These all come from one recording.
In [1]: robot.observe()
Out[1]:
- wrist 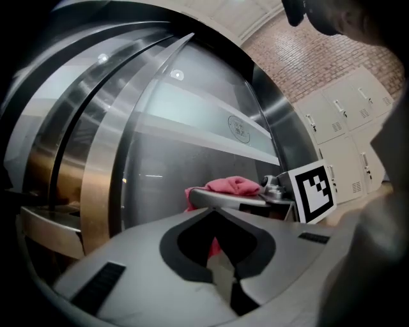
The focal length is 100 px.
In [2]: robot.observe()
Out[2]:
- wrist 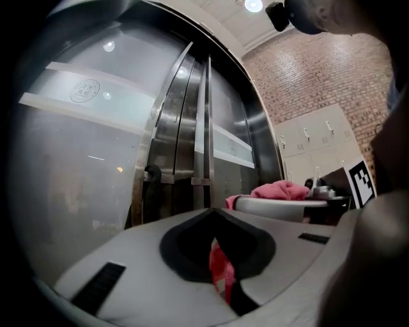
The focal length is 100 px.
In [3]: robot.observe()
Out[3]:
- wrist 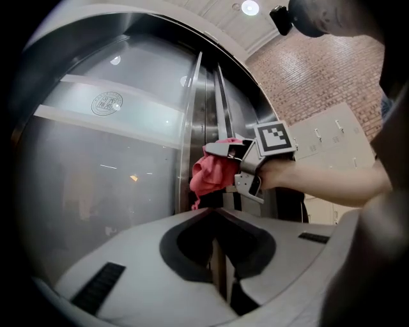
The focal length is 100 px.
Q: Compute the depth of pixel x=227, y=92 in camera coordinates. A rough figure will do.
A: 86 centimeters
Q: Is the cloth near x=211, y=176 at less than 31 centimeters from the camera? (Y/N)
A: Y
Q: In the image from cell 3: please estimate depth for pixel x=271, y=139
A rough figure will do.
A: 15 centimeters
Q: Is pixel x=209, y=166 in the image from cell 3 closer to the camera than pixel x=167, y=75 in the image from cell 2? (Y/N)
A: Y
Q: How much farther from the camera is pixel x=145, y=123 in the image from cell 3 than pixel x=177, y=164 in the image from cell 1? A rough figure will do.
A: 12 centimeters
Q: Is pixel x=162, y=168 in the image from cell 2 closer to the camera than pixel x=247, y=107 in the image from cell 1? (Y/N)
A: Y
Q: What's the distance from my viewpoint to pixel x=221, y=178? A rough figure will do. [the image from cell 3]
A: 22 centimeters
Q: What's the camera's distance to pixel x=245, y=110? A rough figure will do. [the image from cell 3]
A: 96 centimeters
